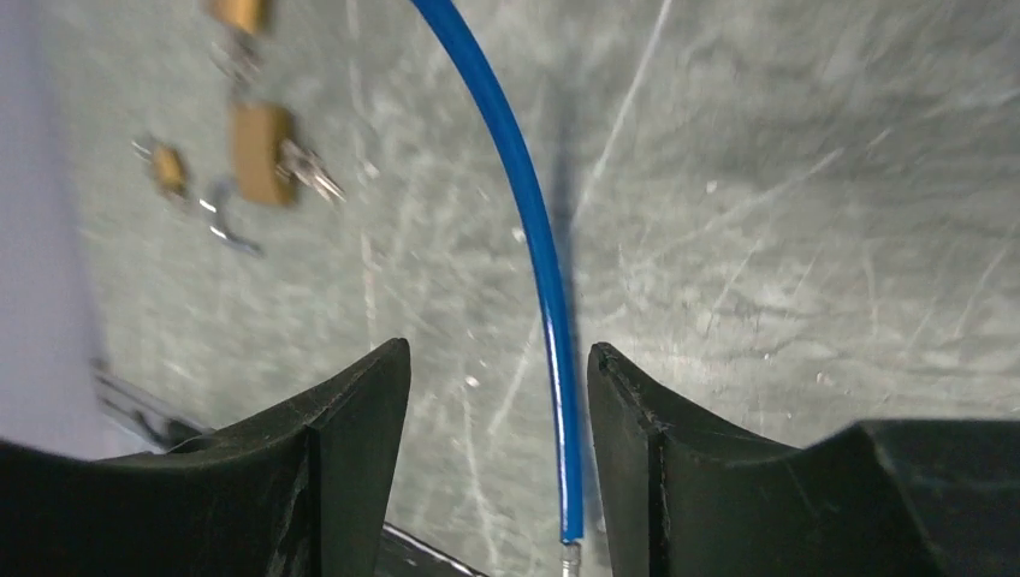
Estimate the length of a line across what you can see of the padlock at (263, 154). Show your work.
Physical span ≈ 6.6 cm
Edge pixels: (261, 104), (265, 204)
Span in pixels = √((265 − 261)² + (204 − 104)²) = 100 px
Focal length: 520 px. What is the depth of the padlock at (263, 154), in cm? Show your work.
Depth = focal length × physical span / span in pixels = 520 × 6.6 / 100 = 34.3 cm
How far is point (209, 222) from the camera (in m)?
0.44
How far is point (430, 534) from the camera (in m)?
0.36
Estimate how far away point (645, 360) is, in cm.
24.5
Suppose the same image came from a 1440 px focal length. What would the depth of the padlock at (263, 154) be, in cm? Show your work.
Depth = focal length × physical span / span in pixels = 1440 × 6.6 / 100 = 95.0 cm
